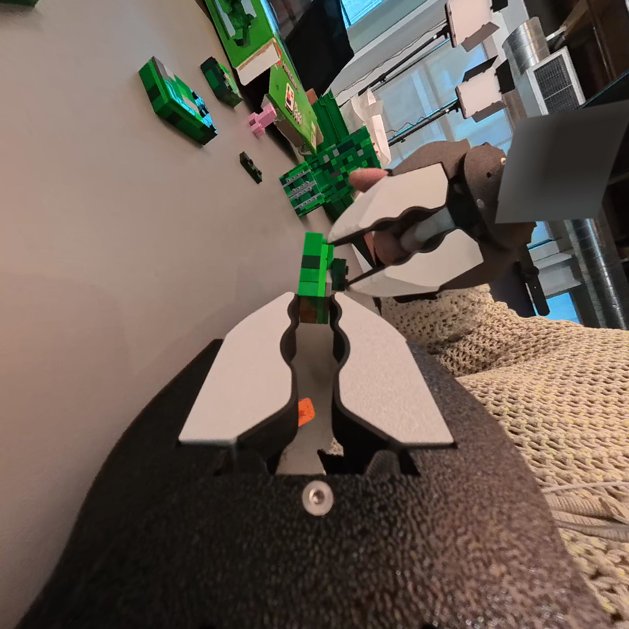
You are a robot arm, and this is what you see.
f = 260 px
Input: how far away is the surface at (532, 14) from the camera in this shot
[A] 5.9m
[B] 4.2m
[C] 2.0m
[D] 2.9m
Output: D
Input: I'm wondering how far the surface at (600, 306) is from the surface at (232, 5).
[A] 2.8m
[B] 4.4m
Output: B
Input: Checking: how far is the surface at (390, 124) from my camera right now?
[A] 3.8m
[B] 7.6m
Output: A
Input: Which is further off, the surface at (232, 5) or the surface at (600, 306)?
[A] the surface at (232, 5)
[B] the surface at (600, 306)
Output: B
Input: The surface at (335, 47) vs the surface at (226, 526), which is nearer the lens?
[A] the surface at (335, 47)
[B] the surface at (226, 526)
Output: B
Input: Using depth, how far is the surface at (162, 261) from the surface at (335, 47)?
[A] 0.8m
[B] 1.7m
[C] 1.2m
[D] 0.5m
Output: B
Input: I'd like to know the distance between the surface at (390, 124) and the surface at (226, 526).
[A] 4.9m
[B] 7.2m
Output: A
